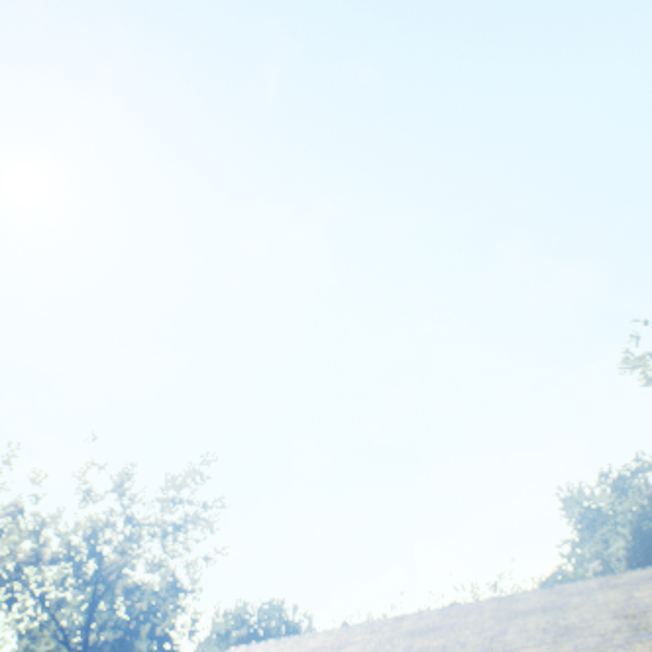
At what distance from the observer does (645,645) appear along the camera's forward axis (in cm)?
1079

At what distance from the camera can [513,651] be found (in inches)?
482

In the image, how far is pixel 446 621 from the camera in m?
15.9

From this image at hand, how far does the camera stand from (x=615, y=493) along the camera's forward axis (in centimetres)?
7088

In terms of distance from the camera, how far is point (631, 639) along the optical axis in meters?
11.3

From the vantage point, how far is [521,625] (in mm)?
13865

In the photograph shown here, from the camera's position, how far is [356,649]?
15416 mm

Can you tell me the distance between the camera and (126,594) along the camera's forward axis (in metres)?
42.1
